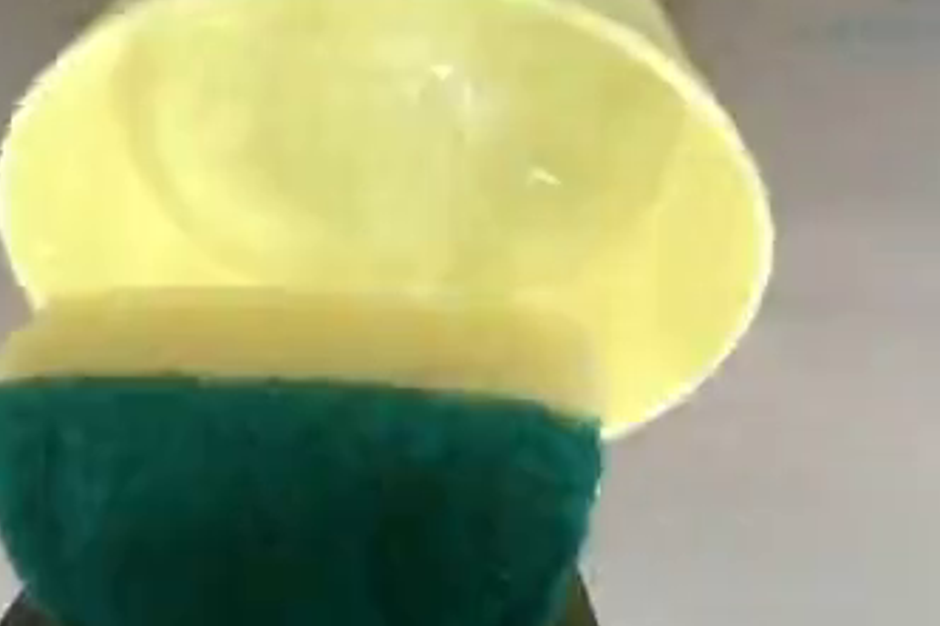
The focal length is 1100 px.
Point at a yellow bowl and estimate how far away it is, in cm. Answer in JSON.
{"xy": [389, 77], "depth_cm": 19.1}
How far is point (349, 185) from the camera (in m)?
0.208
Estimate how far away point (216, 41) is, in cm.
18.6
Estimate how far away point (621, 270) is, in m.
0.193
